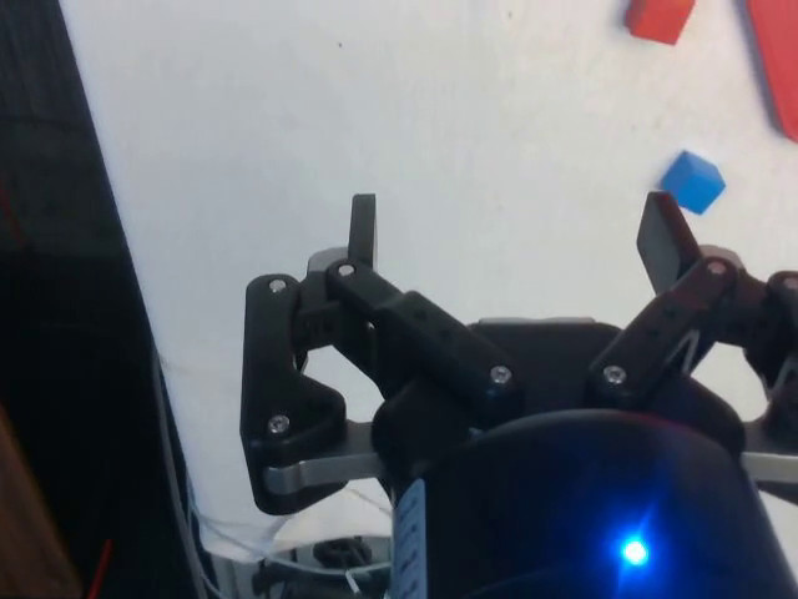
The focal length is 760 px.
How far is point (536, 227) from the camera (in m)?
0.600
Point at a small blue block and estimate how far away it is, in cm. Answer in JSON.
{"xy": [693, 181], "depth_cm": 53.8}
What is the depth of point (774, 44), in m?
0.494
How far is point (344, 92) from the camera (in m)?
0.532
